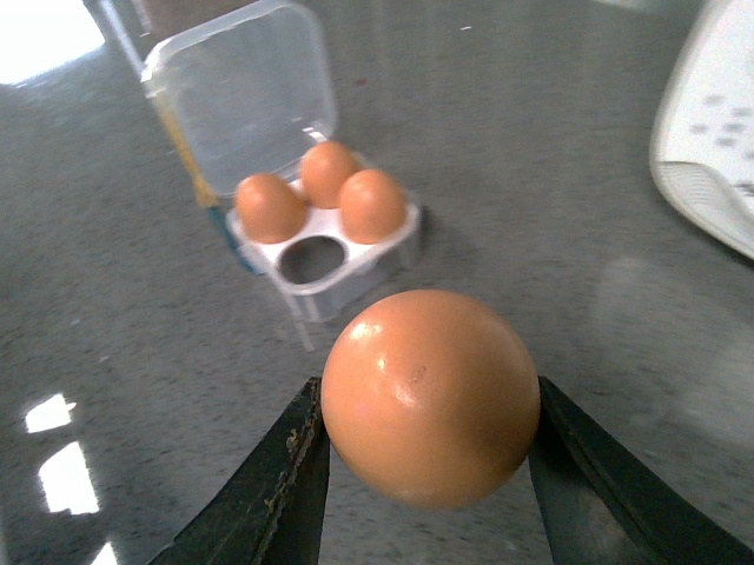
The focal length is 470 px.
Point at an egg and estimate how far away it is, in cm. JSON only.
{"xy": [430, 383], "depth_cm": 7.7}
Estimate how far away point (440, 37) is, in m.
0.52
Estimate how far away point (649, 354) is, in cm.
24.6
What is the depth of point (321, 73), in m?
0.30
